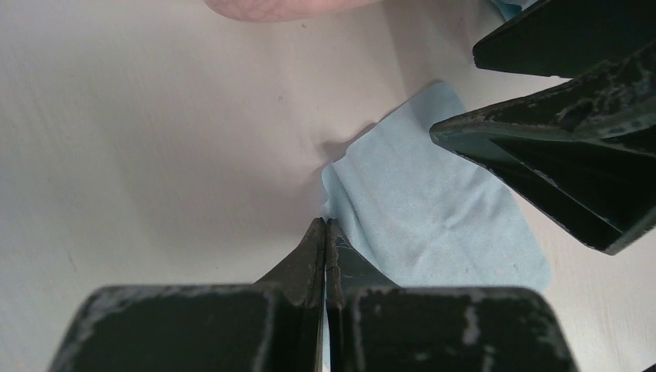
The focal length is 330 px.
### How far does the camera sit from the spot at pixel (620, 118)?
It's 7.0 centimetres away.

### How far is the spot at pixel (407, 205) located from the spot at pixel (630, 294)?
Straight line: 17.2 centimetres.

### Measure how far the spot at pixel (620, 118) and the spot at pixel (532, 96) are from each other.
The distance is about 3.7 centimetres.

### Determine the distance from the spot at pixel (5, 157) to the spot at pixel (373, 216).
roughly 14.6 centimetres

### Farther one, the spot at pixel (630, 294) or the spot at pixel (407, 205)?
The spot at pixel (630, 294), I'd say.

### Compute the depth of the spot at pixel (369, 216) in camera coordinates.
The depth is 15.9 centimetres.

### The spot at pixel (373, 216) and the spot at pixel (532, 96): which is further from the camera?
I think the spot at pixel (373, 216).

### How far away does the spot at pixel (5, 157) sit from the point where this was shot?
About 12.0 centimetres from the camera.

